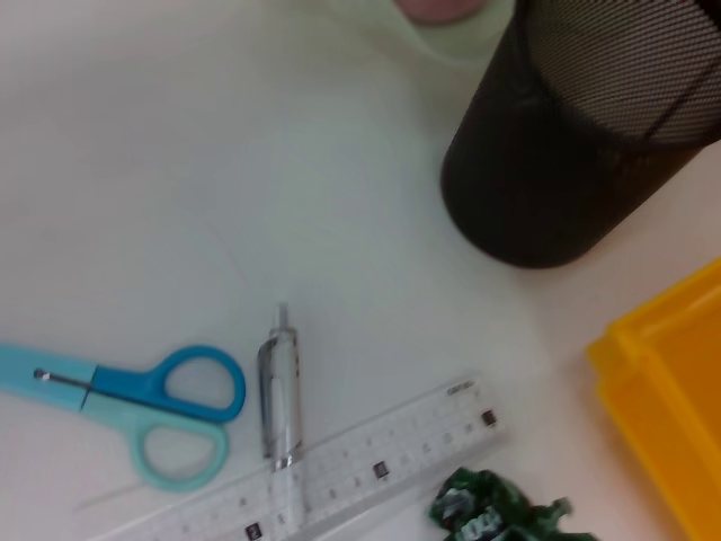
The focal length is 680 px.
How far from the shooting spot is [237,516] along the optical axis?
9.46 inches

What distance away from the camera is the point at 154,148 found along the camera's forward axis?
0.297 meters

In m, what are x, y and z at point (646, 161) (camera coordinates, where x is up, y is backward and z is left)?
(0.035, -0.216, -0.087)

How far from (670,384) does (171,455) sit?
0.571ft

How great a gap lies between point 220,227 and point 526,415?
148mm

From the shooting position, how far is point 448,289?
0.291 m

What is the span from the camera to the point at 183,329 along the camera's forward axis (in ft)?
0.880

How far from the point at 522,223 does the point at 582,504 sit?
4.36 inches

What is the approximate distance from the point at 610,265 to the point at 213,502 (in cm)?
19.4

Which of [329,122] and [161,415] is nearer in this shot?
[161,415]

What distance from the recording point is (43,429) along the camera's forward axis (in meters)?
0.248

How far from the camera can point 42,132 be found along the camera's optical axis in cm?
29.3

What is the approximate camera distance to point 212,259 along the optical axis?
0.281m

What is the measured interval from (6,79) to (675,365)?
31.2 cm

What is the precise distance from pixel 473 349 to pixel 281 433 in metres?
0.086

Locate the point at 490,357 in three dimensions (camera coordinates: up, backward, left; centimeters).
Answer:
(-3.5, -28.2, -5.1)

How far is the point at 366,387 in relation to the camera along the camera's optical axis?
270mm

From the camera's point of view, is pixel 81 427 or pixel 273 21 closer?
pixel 81 427

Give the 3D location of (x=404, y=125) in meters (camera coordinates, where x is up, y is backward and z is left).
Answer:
(0.069, -0.320, -0.017)

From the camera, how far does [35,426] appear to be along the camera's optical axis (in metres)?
0.248

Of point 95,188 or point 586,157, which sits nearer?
point 586,157
